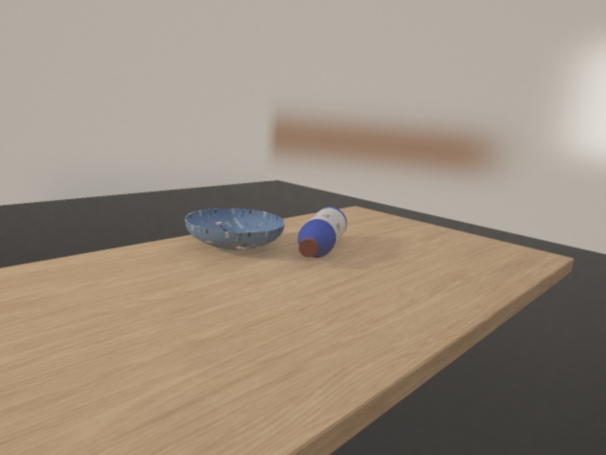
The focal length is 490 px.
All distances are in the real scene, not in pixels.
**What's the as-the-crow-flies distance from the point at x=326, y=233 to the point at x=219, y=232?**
Approximately 179 mm.

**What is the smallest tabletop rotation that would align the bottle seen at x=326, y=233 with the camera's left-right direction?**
Approximately 76°.

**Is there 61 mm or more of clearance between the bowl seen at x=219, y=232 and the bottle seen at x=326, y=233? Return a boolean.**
False

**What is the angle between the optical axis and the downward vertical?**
Approximately 76°.

